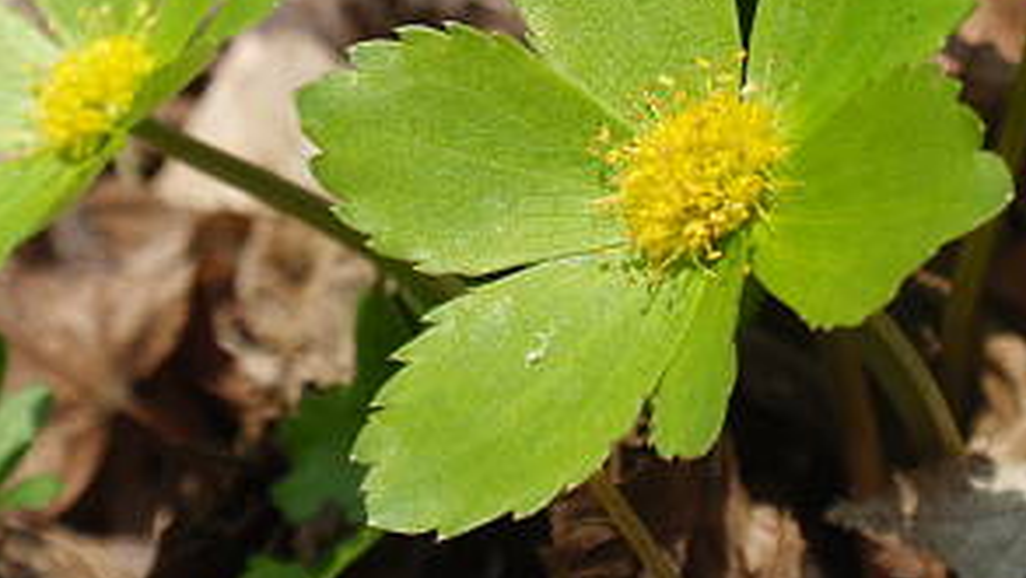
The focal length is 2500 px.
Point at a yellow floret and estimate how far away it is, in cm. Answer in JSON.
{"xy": [695, 173], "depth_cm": 13.3}
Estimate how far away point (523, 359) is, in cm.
13.0
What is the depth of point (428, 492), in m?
0.124
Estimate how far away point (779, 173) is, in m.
0.132
